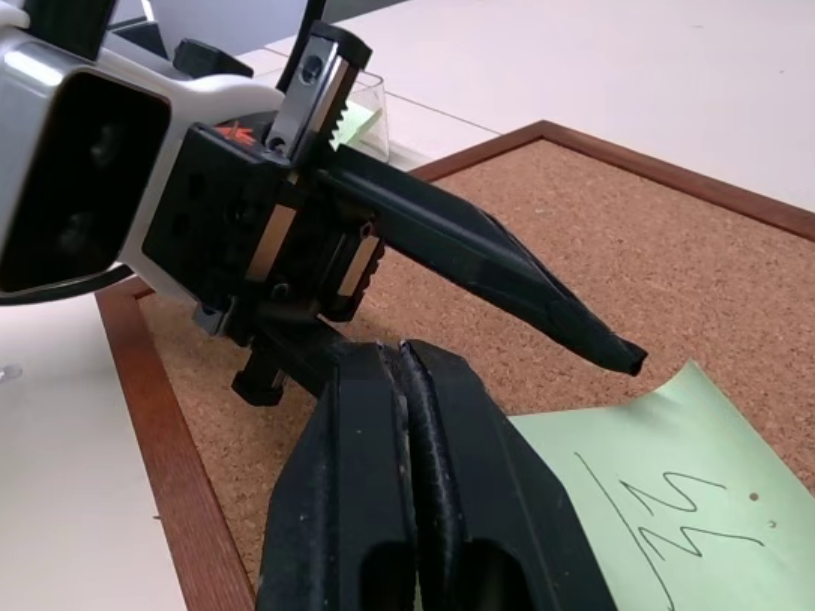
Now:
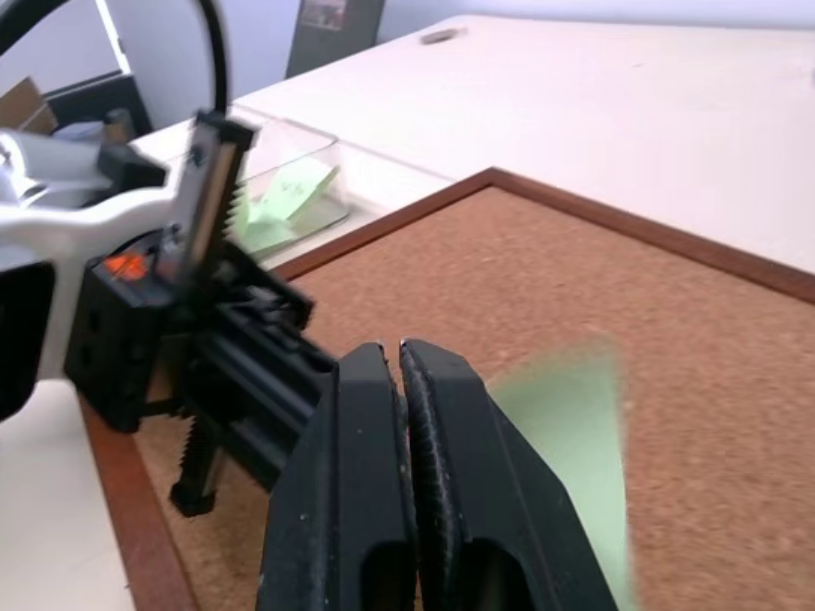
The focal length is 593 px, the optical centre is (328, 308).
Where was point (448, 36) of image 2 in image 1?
out of view
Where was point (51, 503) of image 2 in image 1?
[78, 431]
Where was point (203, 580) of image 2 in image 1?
[238, 514]
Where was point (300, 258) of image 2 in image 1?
hidden
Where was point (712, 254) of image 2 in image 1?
[786, 217]
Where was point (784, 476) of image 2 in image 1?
out of view
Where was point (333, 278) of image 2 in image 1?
hidden
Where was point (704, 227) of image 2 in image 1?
[774, 191]
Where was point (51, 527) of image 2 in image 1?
[78, 454]
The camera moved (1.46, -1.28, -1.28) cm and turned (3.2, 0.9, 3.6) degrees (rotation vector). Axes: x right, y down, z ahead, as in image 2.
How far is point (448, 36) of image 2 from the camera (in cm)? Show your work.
In image 1: out of view, so can't triangulate
Estimated depth ≈ 79.2 cm
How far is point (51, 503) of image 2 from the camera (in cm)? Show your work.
In image 1: (78, 431)
Lens distortion: small
Corrected for the turn = (78, 431) rotated by (-3.2, -0.9, -3.6) degrees = (73, 483)
Shift in x = 73 - 51 = 22 px
Pixels from centre = 73 - 328 = -255 px
Depth = (focal length × move right - pixels from centre × move ahead) / shift = (593 × 1.46 - (-255) × (-1.28)) / 22 = (865.78 - 326.4) / 22 = 539.38 / 22 = 24.5 cm
